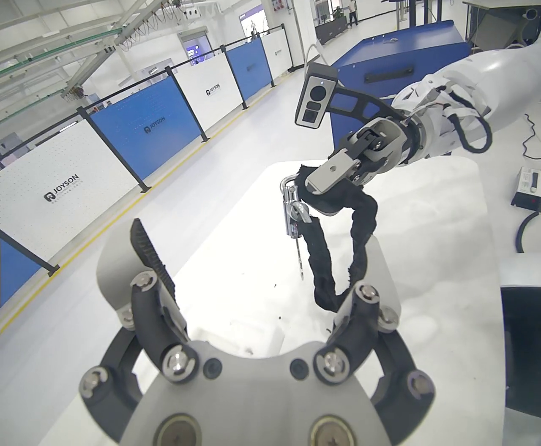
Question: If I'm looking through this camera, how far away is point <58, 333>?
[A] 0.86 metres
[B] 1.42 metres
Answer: [B]

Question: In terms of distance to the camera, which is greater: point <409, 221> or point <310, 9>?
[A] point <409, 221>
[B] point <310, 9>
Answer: [B]

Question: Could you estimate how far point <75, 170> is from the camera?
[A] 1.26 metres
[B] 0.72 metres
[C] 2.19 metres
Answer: [C]

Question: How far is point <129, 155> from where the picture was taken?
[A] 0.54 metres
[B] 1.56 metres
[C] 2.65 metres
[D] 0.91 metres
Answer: [C]

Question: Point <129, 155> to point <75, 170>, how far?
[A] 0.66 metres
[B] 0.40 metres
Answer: [A]

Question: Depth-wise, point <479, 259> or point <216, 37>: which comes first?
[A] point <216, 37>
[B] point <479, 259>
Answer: [B]

